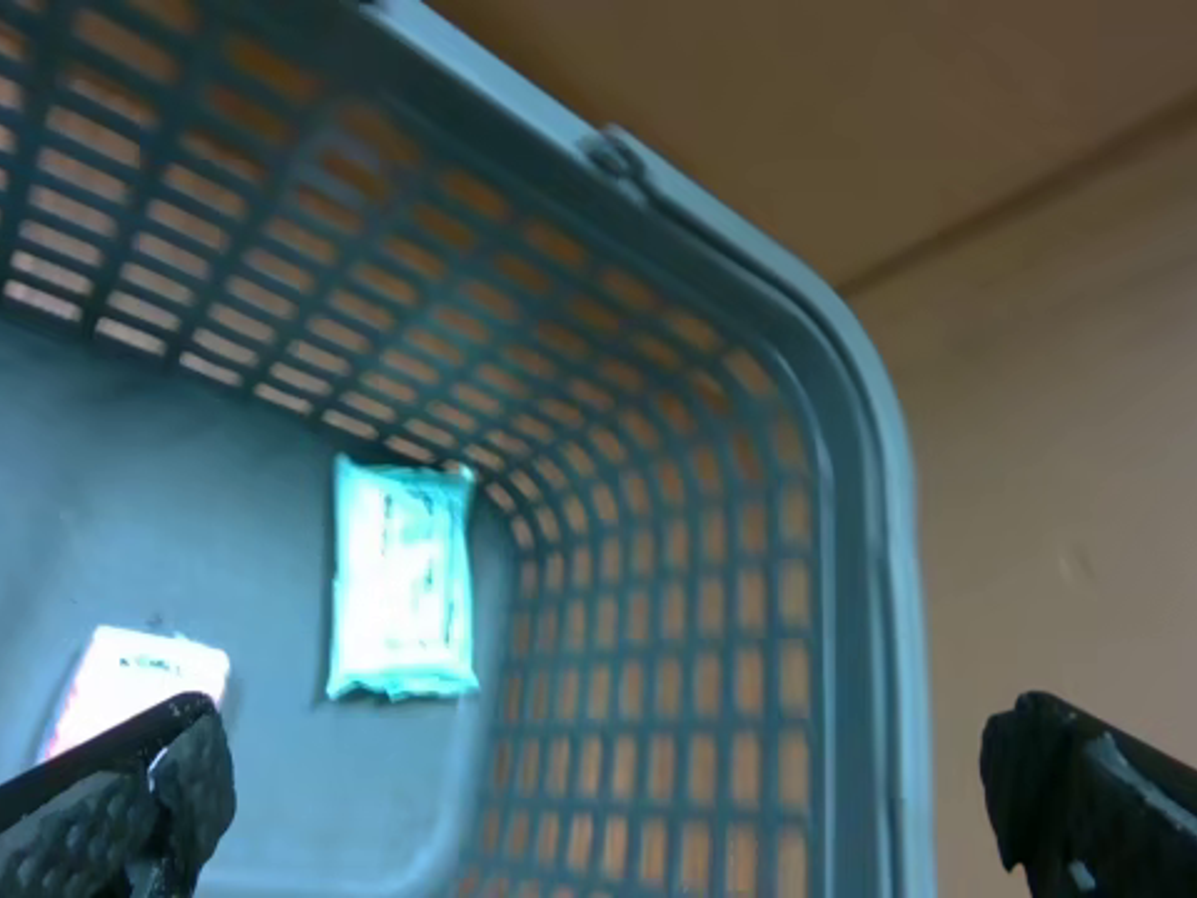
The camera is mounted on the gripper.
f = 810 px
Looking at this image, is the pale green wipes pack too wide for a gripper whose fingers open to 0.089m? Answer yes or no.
no
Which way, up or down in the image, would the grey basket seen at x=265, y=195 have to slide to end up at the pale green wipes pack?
down
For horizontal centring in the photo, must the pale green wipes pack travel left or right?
right
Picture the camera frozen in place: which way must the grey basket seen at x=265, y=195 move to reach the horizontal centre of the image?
right
